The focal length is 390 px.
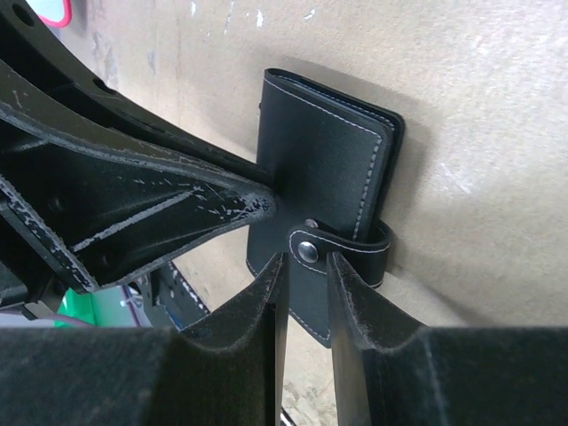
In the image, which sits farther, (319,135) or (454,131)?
(319,135)

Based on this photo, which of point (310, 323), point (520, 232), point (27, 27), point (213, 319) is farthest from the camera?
point (310, 323)

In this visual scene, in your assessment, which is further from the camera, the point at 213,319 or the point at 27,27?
the point at 27,27

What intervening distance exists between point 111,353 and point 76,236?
0.426 ft

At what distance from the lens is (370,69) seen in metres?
0.140

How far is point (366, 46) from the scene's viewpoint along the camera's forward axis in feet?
0.457

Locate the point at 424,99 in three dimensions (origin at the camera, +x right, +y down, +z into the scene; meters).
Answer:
(0.047, -0.037, 0.125)

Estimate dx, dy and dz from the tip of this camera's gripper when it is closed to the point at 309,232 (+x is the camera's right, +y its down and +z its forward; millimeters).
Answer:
(1, -10, 5)

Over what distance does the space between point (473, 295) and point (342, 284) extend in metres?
0.052

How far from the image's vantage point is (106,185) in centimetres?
14.7

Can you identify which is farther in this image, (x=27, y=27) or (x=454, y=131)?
(x=27, y=27)

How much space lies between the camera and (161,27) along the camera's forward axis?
0.911 feet

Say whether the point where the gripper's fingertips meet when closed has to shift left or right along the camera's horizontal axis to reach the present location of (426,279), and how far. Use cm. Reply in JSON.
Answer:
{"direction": "right", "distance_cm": 4.4}

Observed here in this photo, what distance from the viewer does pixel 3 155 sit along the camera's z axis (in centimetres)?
12.6

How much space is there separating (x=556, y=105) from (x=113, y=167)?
0.462 ft

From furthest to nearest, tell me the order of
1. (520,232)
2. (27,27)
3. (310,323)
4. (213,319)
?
(310,323) → (27,27) → (520,232) → (213,319)

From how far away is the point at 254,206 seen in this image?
0.163 m

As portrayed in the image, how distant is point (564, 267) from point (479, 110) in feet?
0.167

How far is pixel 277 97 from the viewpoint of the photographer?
0.166 m

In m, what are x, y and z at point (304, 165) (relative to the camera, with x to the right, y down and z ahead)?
(0.009, -0.020, 0.160)

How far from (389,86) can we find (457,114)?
28mm

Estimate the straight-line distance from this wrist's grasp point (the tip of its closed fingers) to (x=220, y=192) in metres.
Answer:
0.044

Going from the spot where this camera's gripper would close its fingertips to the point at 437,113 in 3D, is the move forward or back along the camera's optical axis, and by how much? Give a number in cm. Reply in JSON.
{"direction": "back", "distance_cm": 2.7}

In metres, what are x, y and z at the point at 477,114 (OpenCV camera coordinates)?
(0.058, -0.029, 0.112)

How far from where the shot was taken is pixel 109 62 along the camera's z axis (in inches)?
15.52

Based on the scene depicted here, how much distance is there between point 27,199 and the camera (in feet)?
0.431

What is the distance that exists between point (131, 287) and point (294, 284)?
423 mm
